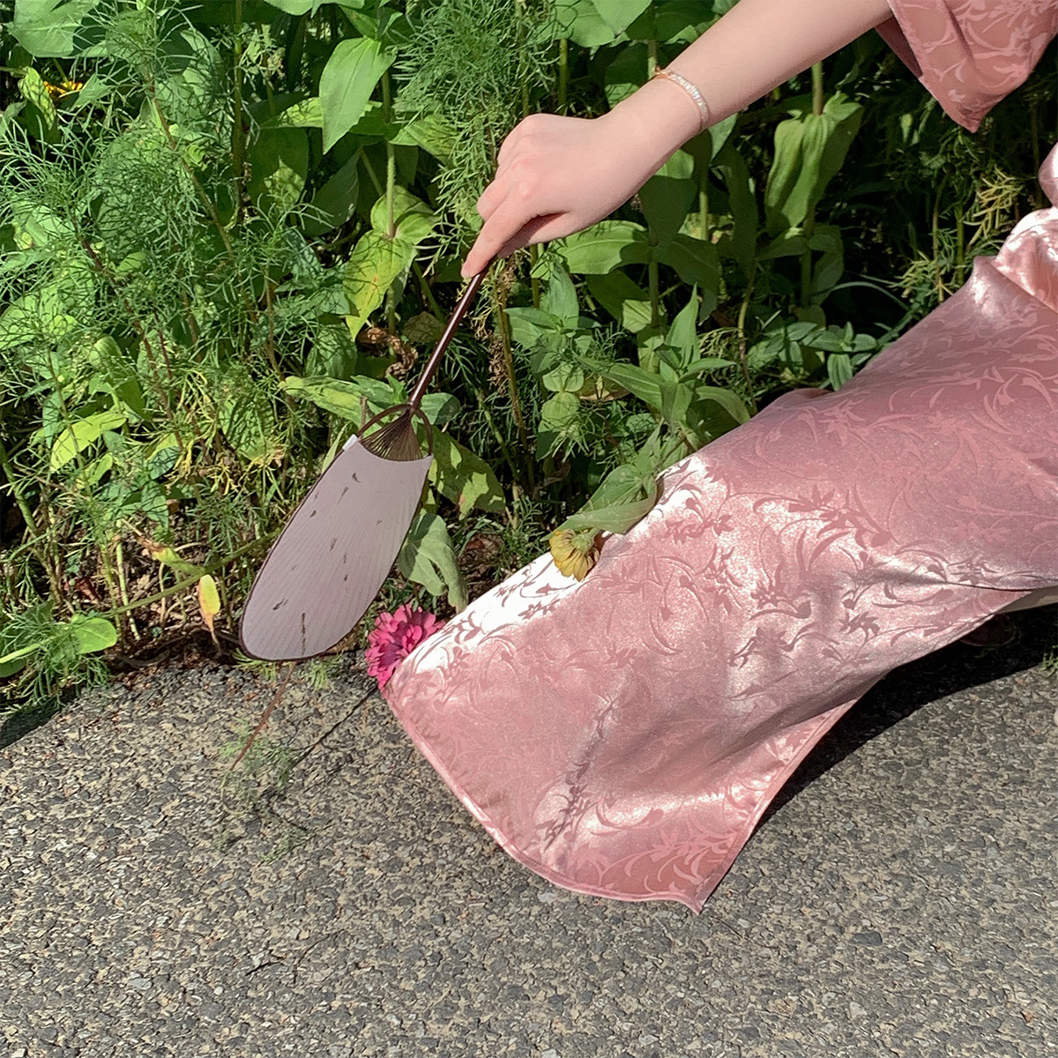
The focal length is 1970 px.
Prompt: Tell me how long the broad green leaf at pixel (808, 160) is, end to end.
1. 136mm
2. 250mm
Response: 1

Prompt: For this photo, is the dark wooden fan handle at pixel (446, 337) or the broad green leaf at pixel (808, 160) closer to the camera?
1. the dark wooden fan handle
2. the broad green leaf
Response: 1

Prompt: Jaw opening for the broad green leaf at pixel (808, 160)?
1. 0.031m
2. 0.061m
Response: 2

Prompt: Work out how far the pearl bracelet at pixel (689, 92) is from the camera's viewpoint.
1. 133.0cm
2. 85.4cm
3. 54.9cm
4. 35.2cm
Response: 1

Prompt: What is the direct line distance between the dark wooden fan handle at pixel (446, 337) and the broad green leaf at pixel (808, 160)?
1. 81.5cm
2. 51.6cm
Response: 2

